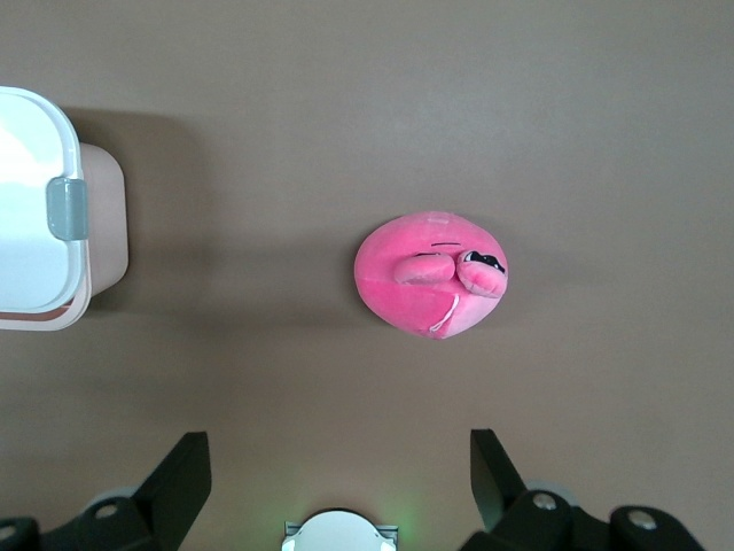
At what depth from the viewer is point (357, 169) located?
600mm

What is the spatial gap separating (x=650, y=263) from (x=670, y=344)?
0.427 feet

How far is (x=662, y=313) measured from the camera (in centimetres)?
63.6

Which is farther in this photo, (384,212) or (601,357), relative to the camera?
(601,357)

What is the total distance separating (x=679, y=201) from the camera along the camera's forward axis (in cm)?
59.9

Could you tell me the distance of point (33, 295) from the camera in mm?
483

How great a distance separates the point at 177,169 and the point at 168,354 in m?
0.28

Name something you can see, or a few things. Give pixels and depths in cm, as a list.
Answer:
- toy [431, 273]: 43.5 cm

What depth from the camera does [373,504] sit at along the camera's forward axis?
72.1cm

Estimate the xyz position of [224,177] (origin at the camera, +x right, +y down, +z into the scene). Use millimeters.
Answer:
(-199, -137, 606)

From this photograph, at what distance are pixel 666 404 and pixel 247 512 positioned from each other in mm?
686

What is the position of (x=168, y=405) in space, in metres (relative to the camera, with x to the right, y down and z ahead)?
(-0.315, 0.200, 0.689)

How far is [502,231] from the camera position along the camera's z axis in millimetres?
615

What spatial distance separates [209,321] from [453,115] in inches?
17.77

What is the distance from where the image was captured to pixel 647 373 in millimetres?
657

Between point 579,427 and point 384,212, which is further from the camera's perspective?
point 579,427

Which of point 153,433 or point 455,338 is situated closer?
point 455,338

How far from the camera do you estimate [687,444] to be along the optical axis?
2.236ft
